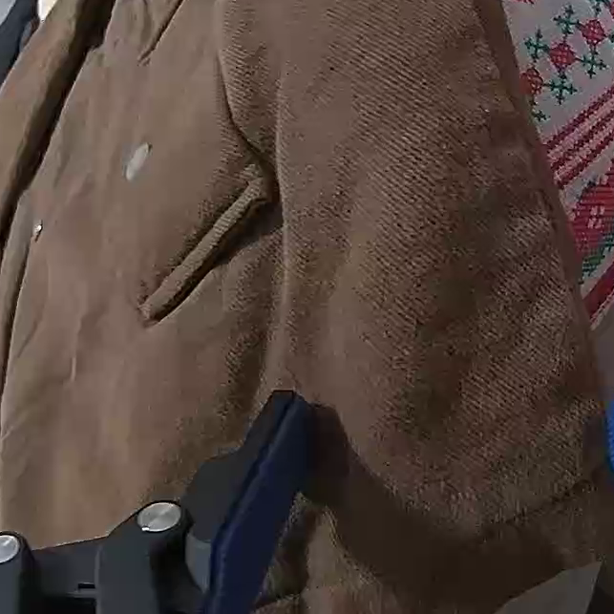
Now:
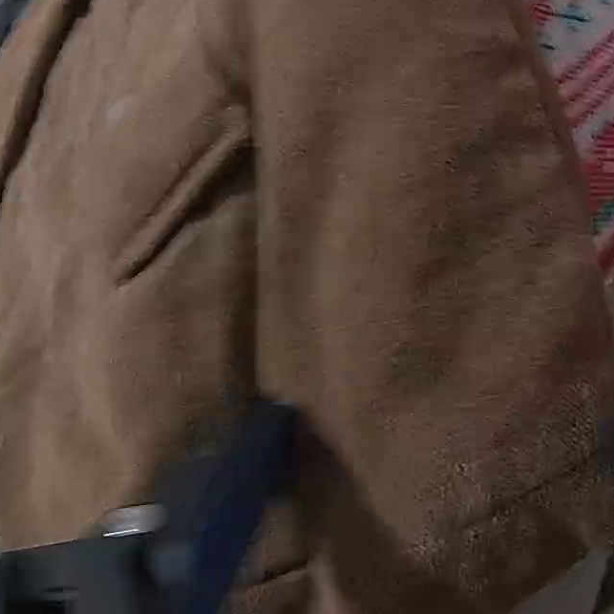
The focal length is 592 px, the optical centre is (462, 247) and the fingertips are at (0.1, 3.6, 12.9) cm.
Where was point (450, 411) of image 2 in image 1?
[449, 449]
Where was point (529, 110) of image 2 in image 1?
[522, 177]
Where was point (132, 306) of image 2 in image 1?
[156, 346]
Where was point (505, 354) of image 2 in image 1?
[499, 397]
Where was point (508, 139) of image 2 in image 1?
[504, 205]
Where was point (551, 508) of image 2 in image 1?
[537, 531]
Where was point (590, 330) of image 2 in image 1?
[576, 373]
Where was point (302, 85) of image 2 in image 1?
[318, 149]
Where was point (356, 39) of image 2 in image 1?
[368, 109]
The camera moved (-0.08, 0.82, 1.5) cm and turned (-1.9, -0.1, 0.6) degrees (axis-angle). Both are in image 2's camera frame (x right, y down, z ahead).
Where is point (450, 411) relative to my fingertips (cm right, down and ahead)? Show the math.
Match in image 1: (449, 449)
Lens distortion: too large to triangulate
Depth ~ 10.7 cm
Right of the camera = (x - centre x) * depth / focal length = (450 - 462) * 10.7 / 592 = -0.2 cm
Down from the camera = (y - centre y) * depth / focal length = (411 - 247) * 10.7 / 592 = 3.0 cm
Offset = (right, down, depth) - fingertips = (-0.2, 3.0, 10.7) - (0.1, 3.6, 12.9) = (-0.3, -0.6, -2.2) cm
Would the fingertips close on that exact spot? maybe
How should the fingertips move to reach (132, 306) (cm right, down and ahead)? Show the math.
Match in image 1: (156, 346)
Lens distortion: too large to triangulate
Depth ~ 12.0 cm
Right of the camera ~ -7.6 cm
Down from the camera ~ 1.3 cm
Offset = (right, down, depth) - fingertips = (-7.6, 1.3, 12.0) - (0.1, 3.6, 12.9) = (-7.7, -2.3, -0.9) cm
Would the fingertips close on that exact spot? no
